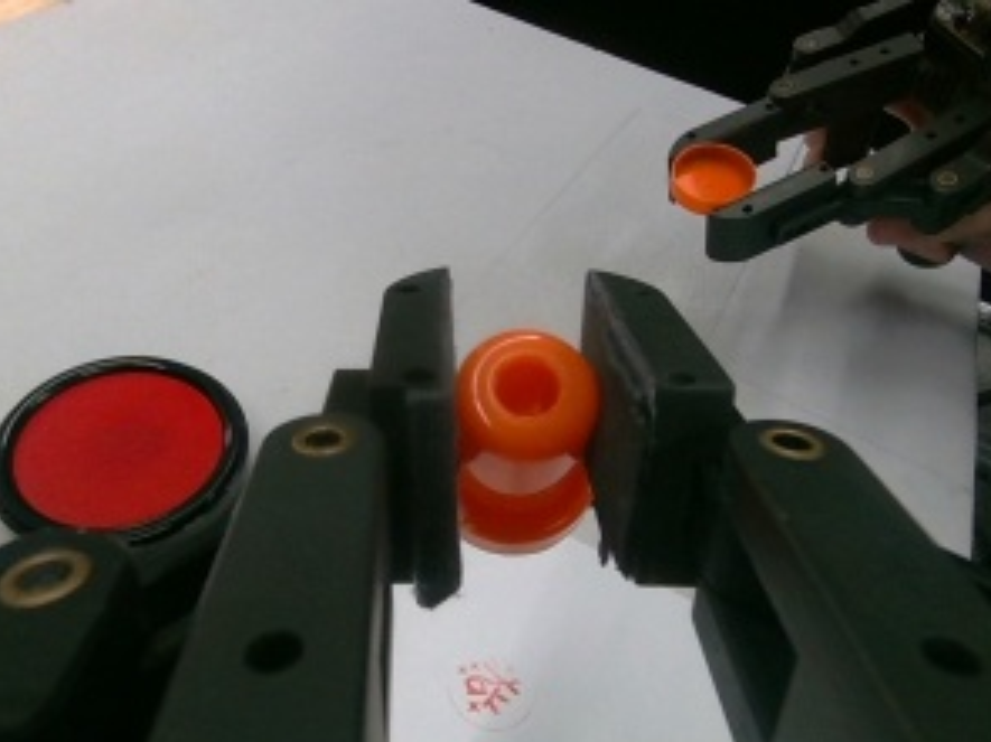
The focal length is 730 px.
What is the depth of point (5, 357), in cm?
23.3
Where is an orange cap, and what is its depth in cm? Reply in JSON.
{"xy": [710, 169], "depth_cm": 24.1}
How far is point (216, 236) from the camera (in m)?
0.289
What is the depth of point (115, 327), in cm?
24.9
